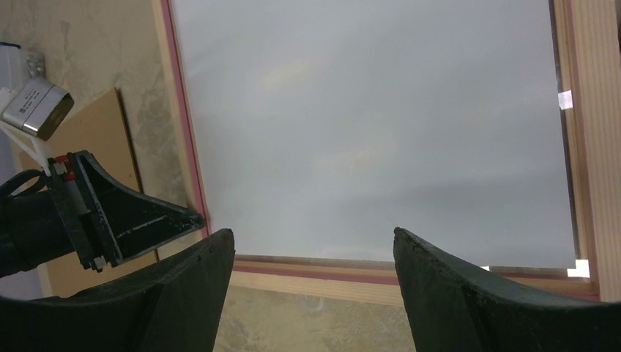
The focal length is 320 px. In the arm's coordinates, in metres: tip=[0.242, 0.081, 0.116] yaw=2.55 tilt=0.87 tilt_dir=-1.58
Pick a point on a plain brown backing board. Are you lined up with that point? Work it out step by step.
Plain brown backing board: at (94, 132)
Where the gripper would land if lowered vertically: (389, 202)
Gap right in the picture ≈ -0.431 m
Gap up in the picture ≈ 0.059 m
Picture right, in the arm's axes = (cos(yaw), sin(yaw)) = (cos(2.55), sin(2.55)) = (-0.830, 0.558)
Picture up, in the arm's axes = (-sin(yaw), cos(yaw)) = (-0.558, -0.830)
Move = gap right · picture right + gap up · picture up = -0.431 · (-0.830, 0.558) + 0.059 · (-0.558, -0.830) = (0.325, -0.289) m
Goal = tip + move = (0.242, 0.081) + (0.325, -0.289) = (0.567, -0.208) m
Distance to move = √(0.325² + (-0.289)²) = 0.435 m
Lined up (within 0.02 m)? 0.435 ≥ 0.02, so no
